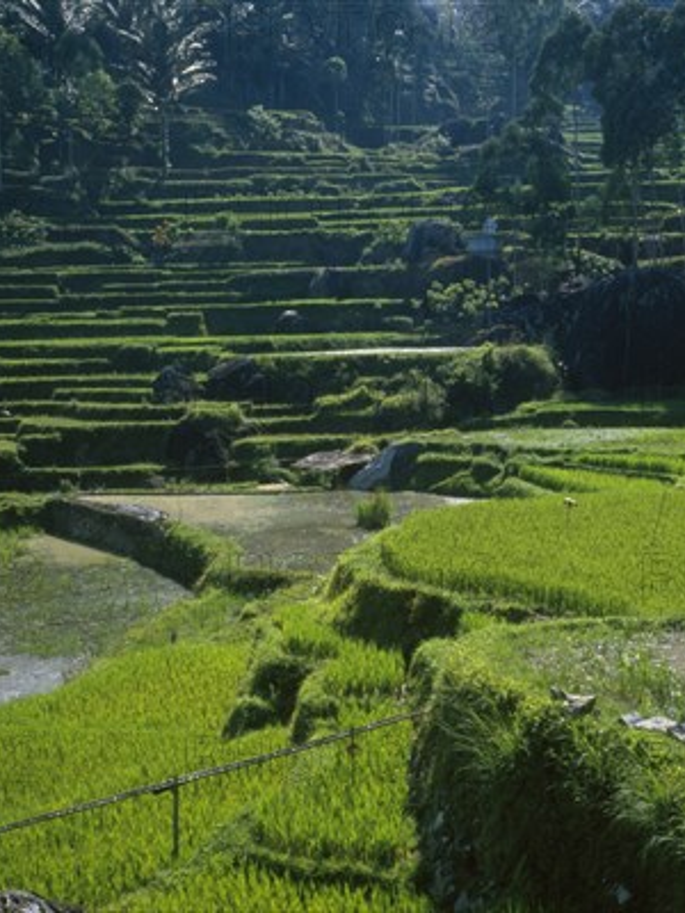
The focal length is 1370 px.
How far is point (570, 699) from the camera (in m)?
7.734
